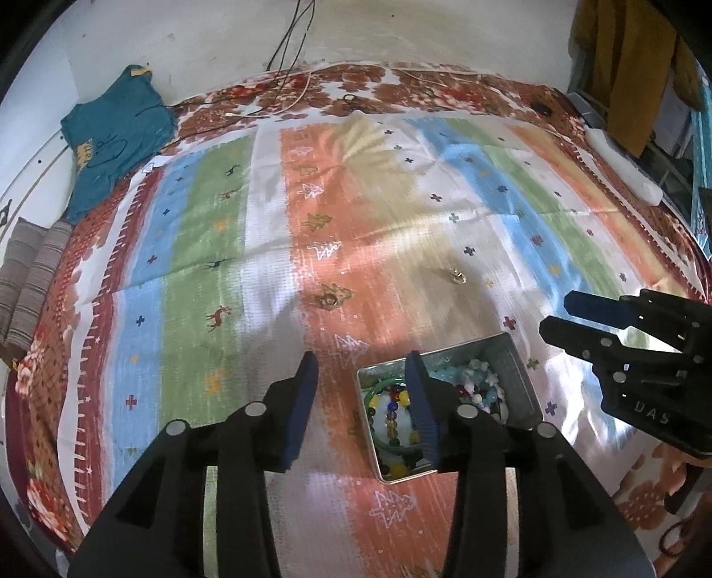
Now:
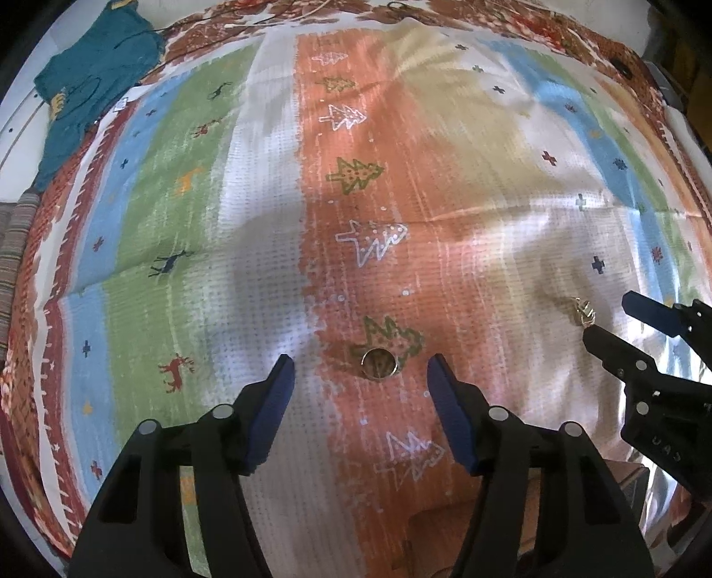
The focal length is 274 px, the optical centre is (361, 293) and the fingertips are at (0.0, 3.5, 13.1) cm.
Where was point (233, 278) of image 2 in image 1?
[256, 266]
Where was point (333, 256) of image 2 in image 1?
[306, 255]
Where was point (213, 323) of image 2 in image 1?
[245, 287]
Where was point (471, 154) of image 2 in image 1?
[380, 204]
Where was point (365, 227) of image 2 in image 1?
[321, 243]
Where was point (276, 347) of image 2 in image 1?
[278, 297]
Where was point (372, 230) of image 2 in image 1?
[324, 244]
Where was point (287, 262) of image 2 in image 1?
[284, 258]
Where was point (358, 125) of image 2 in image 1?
[318, 195]
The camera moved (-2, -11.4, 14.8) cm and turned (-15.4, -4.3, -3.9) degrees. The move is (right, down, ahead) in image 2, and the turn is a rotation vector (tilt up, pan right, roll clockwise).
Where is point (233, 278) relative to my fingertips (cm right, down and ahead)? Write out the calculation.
Same point in image 1: (256, 266)
Lens distortion: small
Corrected for the turn = (256, 266) rotated by (15.4, 4.3, 3.9) degrees = (277, 183)
Disparity in y = 183 − 278 = -95 px
Pixels from centre = 183 − 293 = -110 px
Depth = (focal length × move down − pixels from centre × move ahead) / disparity = (274 × (-11.4) − (-110) × 14.8) / (-95) = (-3123.6 − (-1628)) / (-95) = -1495.6 / (-95) = 15.7 cm
Right of the camera ≈ -7.9 cm
Down from the camera ≈ -0.9 cm
Offset = (right, down, depth) − fingertips = (-7.9, -0.9, 15.7) − (0.0, 3.5, 13.1) = (-7.9, -4.4, 2.6) cm
Between the fingers? no
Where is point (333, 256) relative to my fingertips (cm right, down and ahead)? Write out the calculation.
Same point in image 1: (306, 255)
Lens distortion: small
Corrected for the turn = (306, 255) rotated by (15.4, 4.3, 3.9) degrees = (329, 173)
Disparity in y = 173 − 256 = -83 px
Pixels from centre = 173 − 293 = -120 px
Depth = (focal length × move down − pixels from centre × move ahead) / disparity = (274 × (-11.4) − (-120) × 14.8) / (-83) = (-3123.6 − (-1776)) / (-83) = -1347.6 / (-83) = 16.2 cm
Right of the camera = (x − centre x) × depth / focal length = (333 − 361) × 16.2 / 274 = -1.7 cm
Down from the camera = (y − centre y) × depth / focal length = (256 − 293) × 16.2 / 274 = -2.2 cm
Offset = (right, down, depth) − fingertips = (-1.7, -2.2, 16.2) − (0.0, 3.5, 13.1) = (-1.7, -5.7, 3.1) cm
Between the fingers? no
